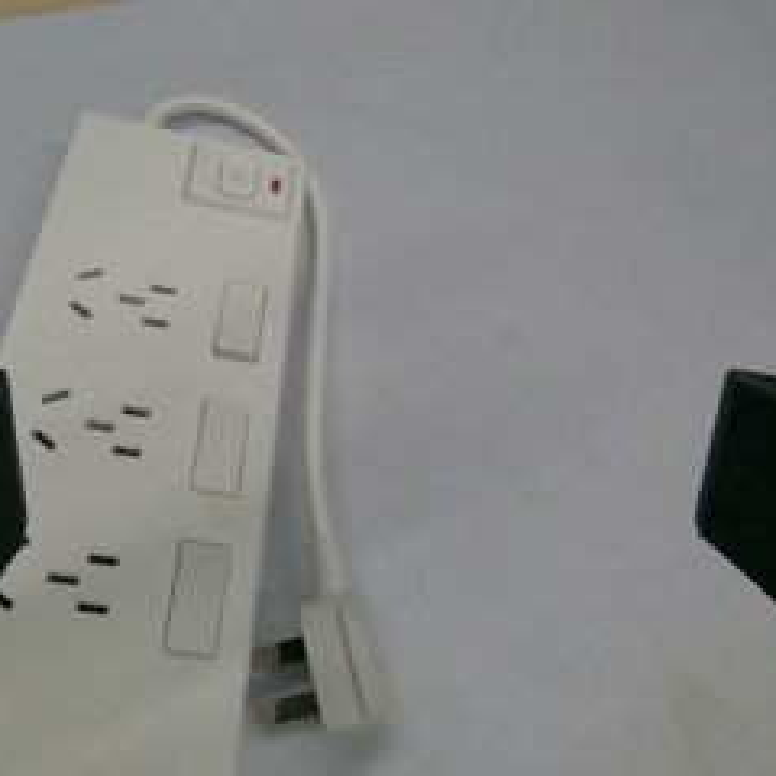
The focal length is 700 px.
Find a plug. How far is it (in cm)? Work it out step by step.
Position in the image: (350, 703)
Edge pixels: (318, 601), (326, 726)
Span in the image = √((326 - 318)² + (726 - 601)²) = 125 px
True span ≈ 3.1 cm
Depth = focal length · true span / span in the image = 700 · 3.1 / 125 = 17.4 cm
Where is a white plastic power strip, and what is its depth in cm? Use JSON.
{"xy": [92, 674], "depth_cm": 17.6}
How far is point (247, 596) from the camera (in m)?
0.191
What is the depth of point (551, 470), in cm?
25.6
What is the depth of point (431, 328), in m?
0.272
